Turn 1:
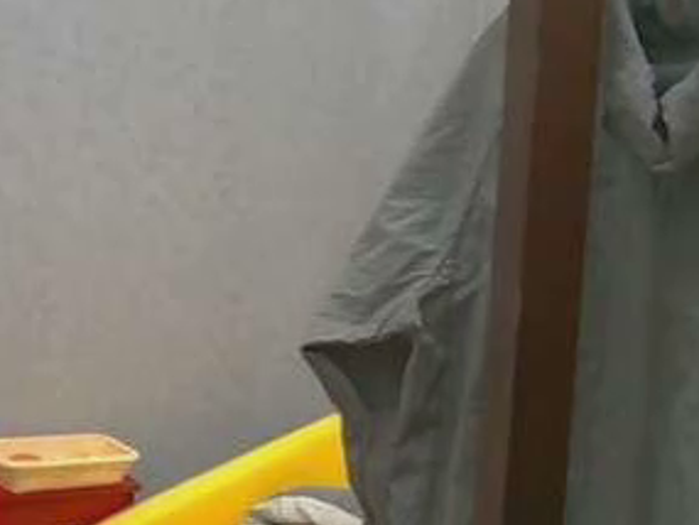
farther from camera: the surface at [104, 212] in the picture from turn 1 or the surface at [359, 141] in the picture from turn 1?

the surface at [359, 141] in the picture from turn 1

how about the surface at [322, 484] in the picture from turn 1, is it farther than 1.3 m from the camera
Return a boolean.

true

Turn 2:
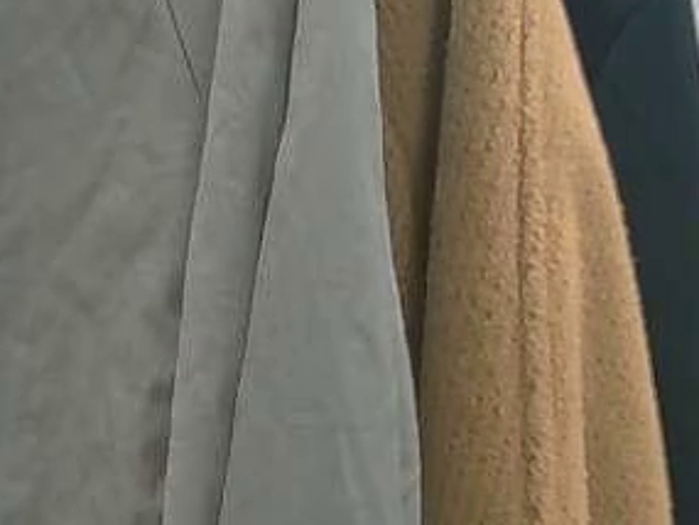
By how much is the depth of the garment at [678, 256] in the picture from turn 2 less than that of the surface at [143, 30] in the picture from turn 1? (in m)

1.78 m

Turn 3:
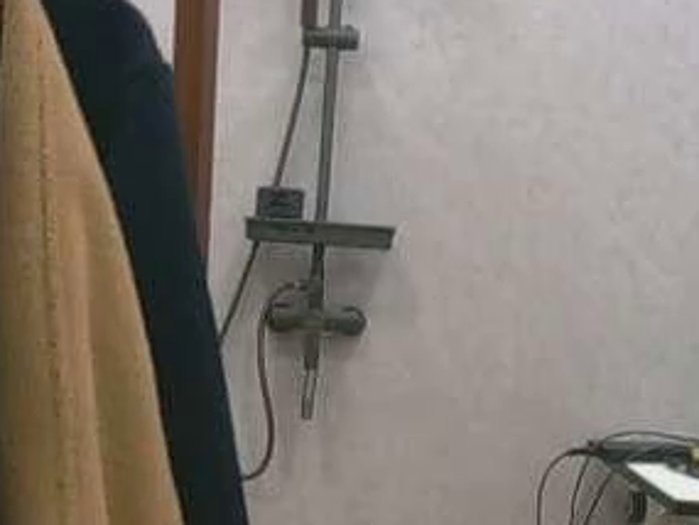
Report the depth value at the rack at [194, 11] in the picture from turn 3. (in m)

around 1.08 m

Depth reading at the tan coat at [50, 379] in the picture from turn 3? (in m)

around 0.45 m

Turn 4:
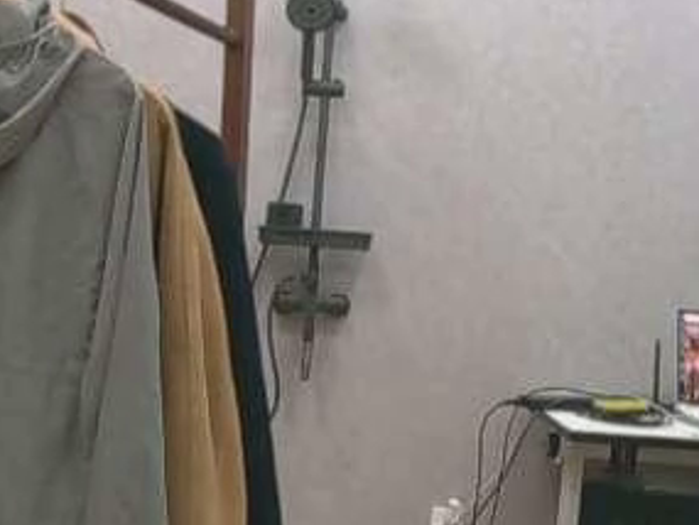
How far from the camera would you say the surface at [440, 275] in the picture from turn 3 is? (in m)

around 1.92 m

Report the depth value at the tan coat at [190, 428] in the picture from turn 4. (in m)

around 0.99 m

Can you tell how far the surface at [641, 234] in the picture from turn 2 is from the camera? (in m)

around 0.36 m

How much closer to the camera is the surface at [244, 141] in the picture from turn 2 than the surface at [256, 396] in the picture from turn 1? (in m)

2.11 m

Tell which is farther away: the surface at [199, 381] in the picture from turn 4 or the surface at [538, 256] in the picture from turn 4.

the surface at [538, 256] in the picture from turn 4

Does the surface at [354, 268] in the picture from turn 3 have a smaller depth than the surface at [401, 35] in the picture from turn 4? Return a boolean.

true

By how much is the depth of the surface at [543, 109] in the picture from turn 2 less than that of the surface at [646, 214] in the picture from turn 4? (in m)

2.24 m

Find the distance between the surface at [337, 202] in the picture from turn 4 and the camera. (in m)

around 2.48 m

